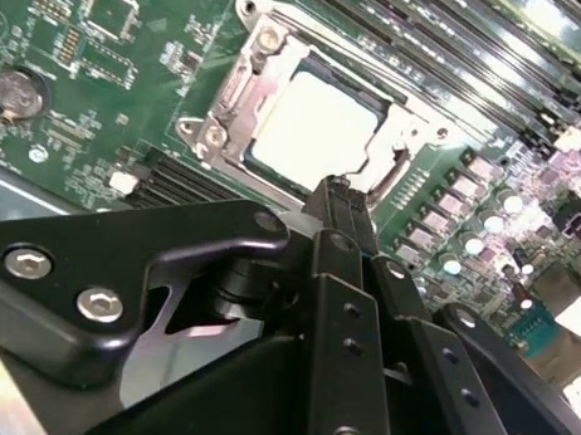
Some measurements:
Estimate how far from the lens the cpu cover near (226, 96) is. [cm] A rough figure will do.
20cm
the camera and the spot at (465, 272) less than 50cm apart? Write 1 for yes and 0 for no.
1
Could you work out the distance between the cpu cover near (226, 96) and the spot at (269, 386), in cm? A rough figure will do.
15cm
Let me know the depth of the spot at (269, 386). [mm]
78mm
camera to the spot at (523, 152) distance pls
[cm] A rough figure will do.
22cm
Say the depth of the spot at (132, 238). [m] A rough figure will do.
0.09m
